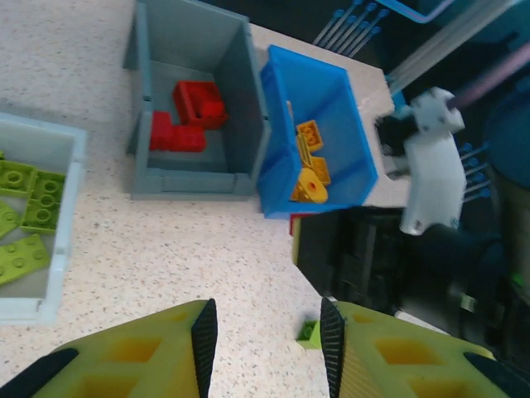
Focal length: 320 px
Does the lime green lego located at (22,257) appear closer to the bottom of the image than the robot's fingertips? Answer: No
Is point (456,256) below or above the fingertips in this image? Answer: Above
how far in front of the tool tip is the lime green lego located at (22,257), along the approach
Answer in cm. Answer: 17.4 cm
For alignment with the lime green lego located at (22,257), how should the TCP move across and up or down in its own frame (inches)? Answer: Left: 9.3 in / down: 4.5 in
